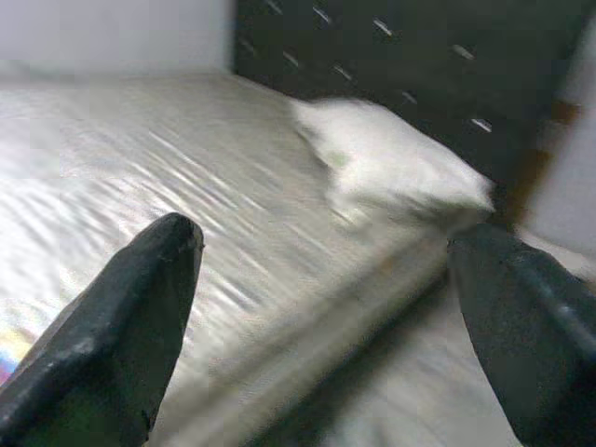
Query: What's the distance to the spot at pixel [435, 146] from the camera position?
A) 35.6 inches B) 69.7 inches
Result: A
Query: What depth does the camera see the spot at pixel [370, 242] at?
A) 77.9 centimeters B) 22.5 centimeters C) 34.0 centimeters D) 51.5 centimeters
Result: A
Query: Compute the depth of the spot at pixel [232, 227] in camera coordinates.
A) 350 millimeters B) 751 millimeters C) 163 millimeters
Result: B
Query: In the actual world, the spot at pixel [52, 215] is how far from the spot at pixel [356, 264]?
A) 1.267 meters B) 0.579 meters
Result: B
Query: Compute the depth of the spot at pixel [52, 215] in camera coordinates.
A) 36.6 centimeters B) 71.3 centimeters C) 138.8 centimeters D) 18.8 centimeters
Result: B
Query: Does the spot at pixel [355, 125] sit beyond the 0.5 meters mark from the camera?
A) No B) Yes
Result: B
